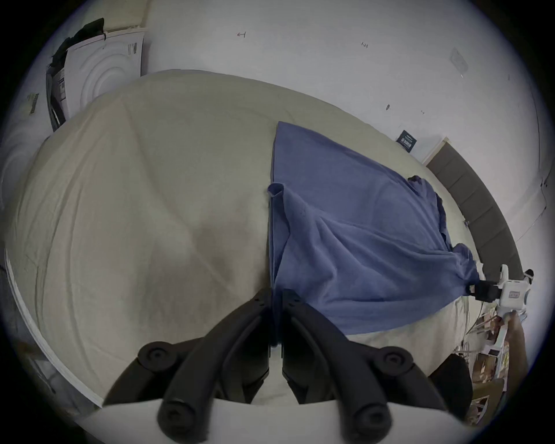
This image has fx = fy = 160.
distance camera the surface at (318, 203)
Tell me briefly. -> The surface at (318, 203) lies at roughly 202 millimetres from the camera.
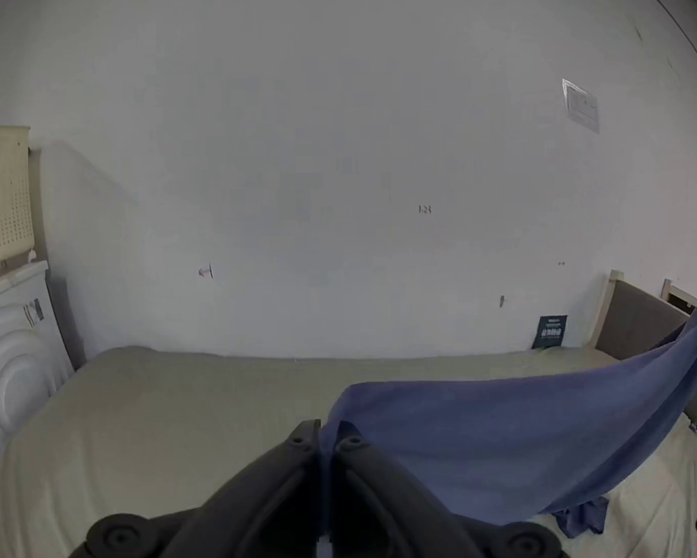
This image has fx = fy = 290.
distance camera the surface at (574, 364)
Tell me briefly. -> The surface at (574, 364) lies at roughly 833 millimetres from the camera.
